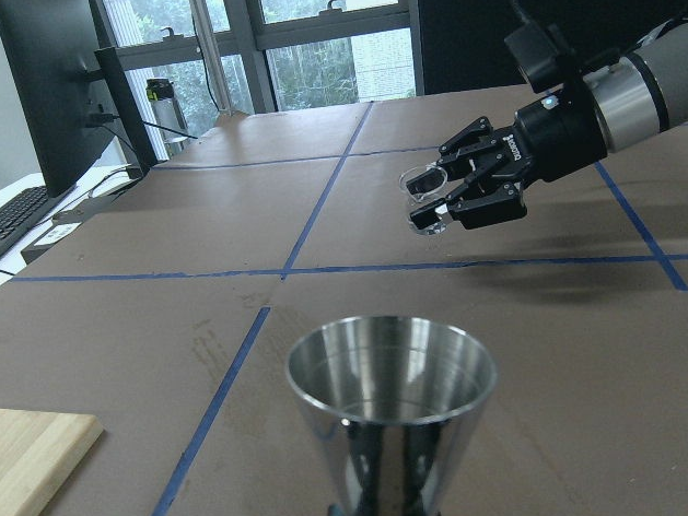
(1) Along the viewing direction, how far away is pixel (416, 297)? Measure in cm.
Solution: Approximately 51.2 cm.
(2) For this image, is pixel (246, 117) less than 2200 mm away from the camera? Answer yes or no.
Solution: Yes.
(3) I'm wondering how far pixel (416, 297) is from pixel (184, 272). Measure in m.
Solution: Around 0.300 m.
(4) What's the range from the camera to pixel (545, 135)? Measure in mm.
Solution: About 427 mm from the camera.
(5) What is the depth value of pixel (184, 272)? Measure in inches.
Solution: Around 25.0 in.
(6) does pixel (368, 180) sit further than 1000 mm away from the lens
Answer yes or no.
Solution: No.
